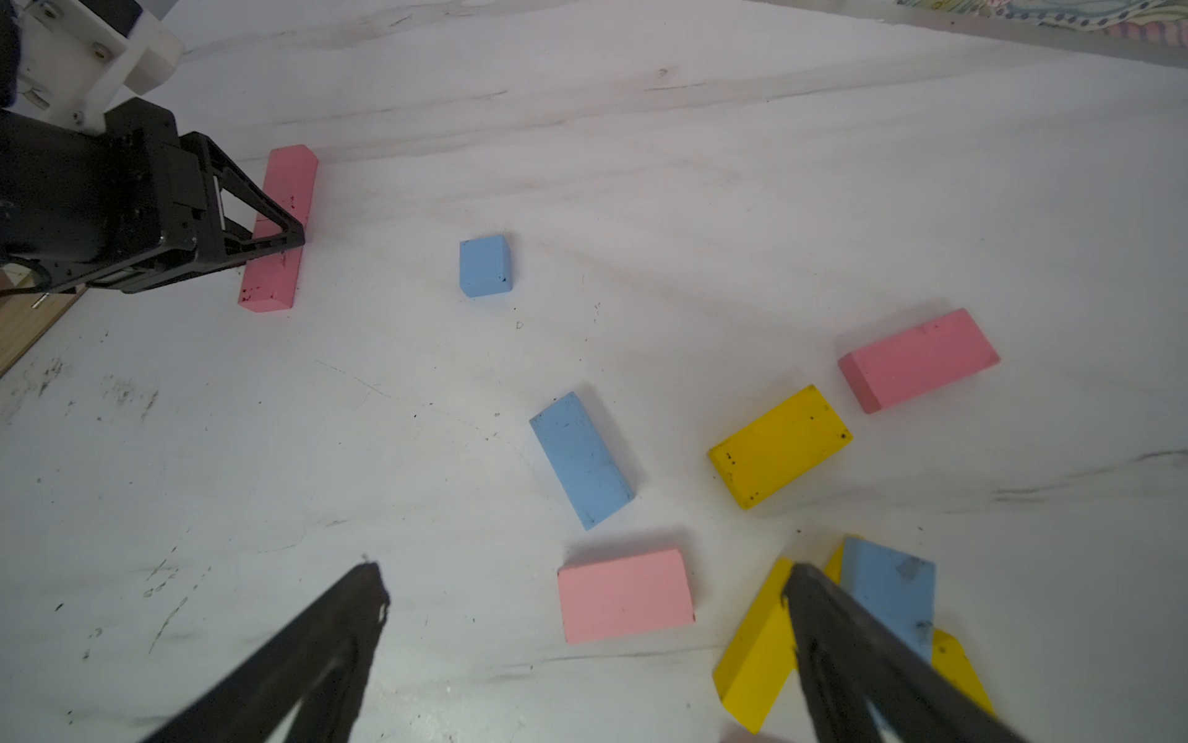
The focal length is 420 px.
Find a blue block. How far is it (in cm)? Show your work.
Location: (596, 486)
Opposite edges: (556, 474), (605, 446)
Size in pixels = √((605 − 556)² + (474 − 446)²) = 56 px
True size ≈ 2.8 cm
Depth = focal length × true size ÷ size in pixels = 420 × 2.8 ÷ 56 = 21.0 cm
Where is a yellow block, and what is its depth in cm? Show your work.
Location: (794, 437)
Opposite edges: (724, 482), (833, 411)
Size in pixels = √((833 − 724)² + (482 − 411)²) = 130 px
True size ≈ 6.3 cm
Depth = focal length × true size ÷ size in pixels = 420 × 6.3 ÷ 130 = 20.4 cm
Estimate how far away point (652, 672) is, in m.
0.20
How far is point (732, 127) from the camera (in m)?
0.28
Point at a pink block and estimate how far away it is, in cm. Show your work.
Location: (620, 597)
Opposite edges: (561, 607), (688, 585)
Size in pixels = √((688 − 561)² + (607 − 585)²) = 129 px
True size ≈ 6.0 cm
Depth = focal length × true size ÷ size in pixels = 420 × 6.0 ÷ 129 = 19.5 cm
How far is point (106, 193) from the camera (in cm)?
18.2
